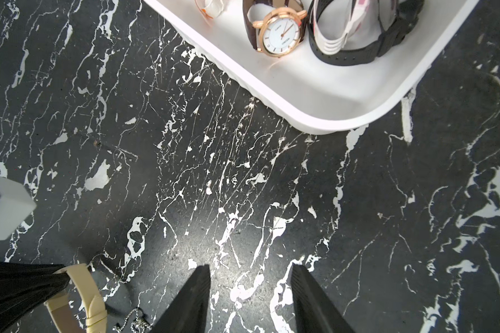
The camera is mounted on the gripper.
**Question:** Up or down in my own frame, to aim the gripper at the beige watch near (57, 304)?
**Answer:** Move the gripper down.

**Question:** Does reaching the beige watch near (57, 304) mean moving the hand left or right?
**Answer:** Left, judging by the image.

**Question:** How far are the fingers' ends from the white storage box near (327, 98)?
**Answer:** I'd put it at 16.3 centimeters.

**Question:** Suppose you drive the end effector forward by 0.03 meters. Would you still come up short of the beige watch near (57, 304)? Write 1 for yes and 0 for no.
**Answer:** 1

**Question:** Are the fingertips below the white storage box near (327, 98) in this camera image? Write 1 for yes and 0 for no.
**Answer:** 1.

